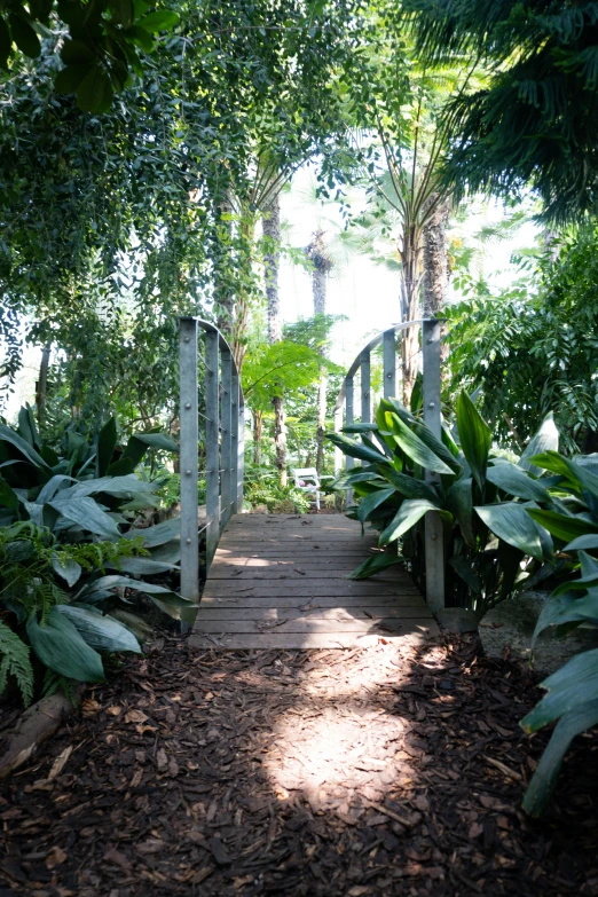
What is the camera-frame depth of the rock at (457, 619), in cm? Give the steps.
Edges: (436, 618), (478, 621)
Actual size across the view ≈ 19.9 cm
Apparent size = √((478 − 436)² + (621 − 618)²) = 42 px
Focal length ≈ 590 px
Distance = focal length × actual size ÷ apparent size = 590 × 19.9 ÷ 42 = 279.5 cm
